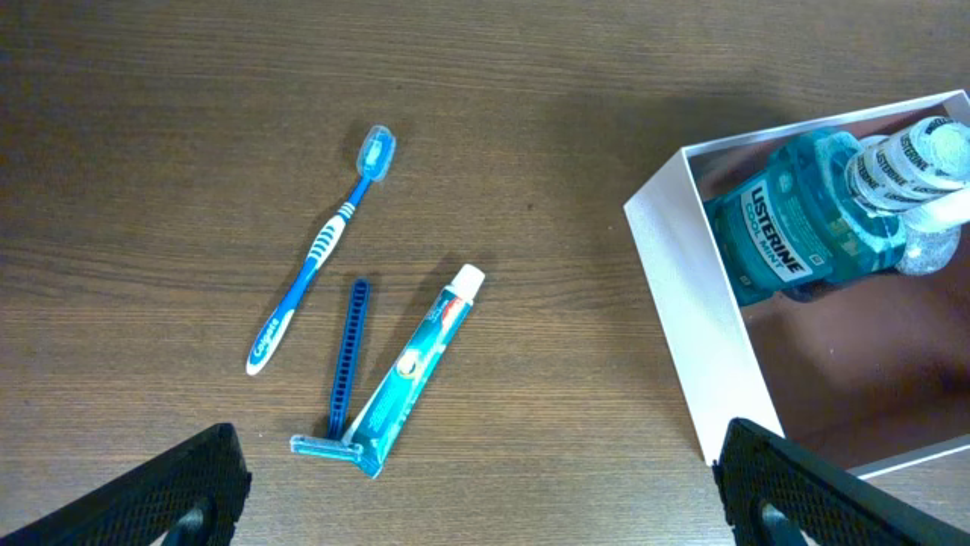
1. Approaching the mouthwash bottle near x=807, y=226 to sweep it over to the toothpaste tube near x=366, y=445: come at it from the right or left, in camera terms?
right
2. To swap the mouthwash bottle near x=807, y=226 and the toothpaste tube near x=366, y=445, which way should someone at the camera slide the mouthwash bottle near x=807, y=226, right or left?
left
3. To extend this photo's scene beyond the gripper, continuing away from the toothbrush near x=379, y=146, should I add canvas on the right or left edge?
right
